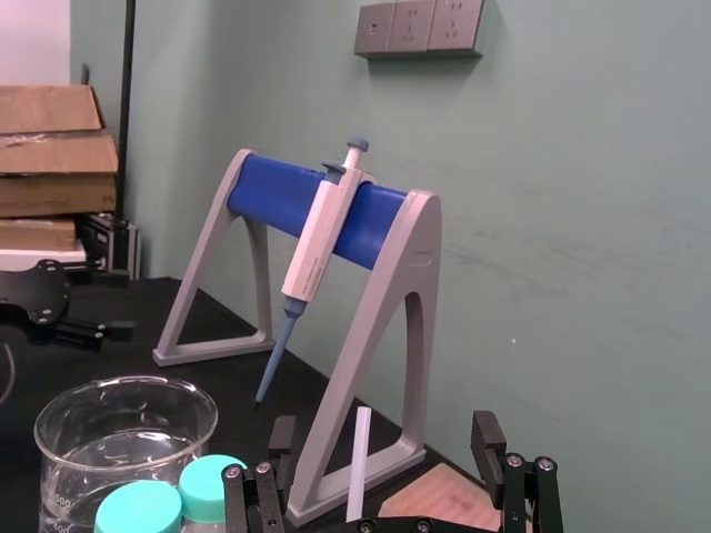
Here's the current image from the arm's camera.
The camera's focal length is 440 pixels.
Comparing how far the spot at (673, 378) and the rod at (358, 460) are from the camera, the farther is the spot at (673, 378).
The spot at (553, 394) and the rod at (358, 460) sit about 539 mm from each other.
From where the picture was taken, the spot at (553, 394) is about 646 mm away.
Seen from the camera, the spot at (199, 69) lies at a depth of 1289 mm.
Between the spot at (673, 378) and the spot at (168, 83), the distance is 1558 mm.
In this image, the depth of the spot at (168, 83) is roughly 1435 mm.
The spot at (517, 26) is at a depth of 652 mm.
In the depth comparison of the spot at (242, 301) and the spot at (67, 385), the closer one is the spot at (67, 385).
